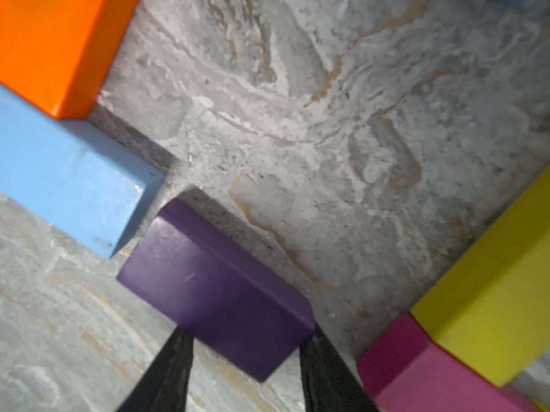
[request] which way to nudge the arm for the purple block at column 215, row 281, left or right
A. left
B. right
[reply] A
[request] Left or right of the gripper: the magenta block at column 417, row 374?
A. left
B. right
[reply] B
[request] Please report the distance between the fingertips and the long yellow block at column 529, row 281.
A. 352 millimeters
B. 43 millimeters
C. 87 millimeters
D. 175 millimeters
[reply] C
